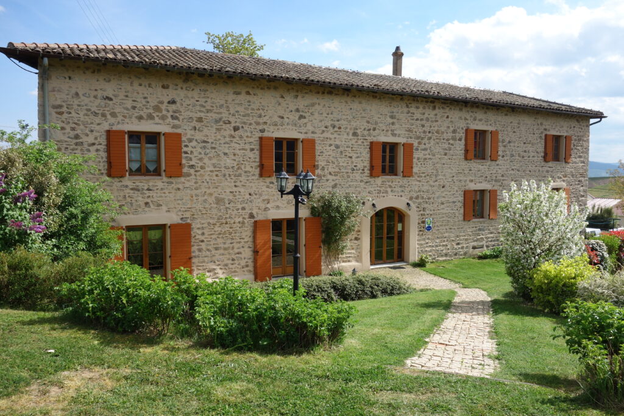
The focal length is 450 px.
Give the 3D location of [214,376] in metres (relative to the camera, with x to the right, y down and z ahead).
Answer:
(-1.05, 1.80, 4.76)

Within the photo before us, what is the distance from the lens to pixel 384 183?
14.3m

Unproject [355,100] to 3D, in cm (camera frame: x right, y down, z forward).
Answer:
(132, -328, 1353)

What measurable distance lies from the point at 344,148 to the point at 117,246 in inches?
275

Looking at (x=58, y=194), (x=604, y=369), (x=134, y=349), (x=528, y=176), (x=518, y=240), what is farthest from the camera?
(x=528, y=176)

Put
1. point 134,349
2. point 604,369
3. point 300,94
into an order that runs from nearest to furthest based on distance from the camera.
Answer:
point 604,369 → point 134,349 → point 300,94

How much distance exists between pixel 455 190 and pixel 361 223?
417cm

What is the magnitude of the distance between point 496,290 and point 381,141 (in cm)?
559

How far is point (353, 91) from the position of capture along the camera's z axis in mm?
13438

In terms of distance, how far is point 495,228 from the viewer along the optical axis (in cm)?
1720

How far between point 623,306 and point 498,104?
32.9 ft

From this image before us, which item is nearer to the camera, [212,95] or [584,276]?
[584,276]

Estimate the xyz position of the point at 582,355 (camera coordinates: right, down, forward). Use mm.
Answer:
(2872, 1567, 4730)

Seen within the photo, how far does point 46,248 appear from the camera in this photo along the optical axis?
809 centimetres

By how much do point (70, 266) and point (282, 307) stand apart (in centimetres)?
377

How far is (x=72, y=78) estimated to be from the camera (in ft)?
32.4

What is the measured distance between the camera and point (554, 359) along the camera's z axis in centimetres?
604

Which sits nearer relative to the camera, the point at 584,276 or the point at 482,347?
the point at 482,347

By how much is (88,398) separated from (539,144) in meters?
18.3

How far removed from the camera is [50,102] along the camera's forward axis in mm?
9719

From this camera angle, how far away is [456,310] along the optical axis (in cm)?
936

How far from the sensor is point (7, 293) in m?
6.80

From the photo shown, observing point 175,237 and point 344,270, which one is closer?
point 175,237
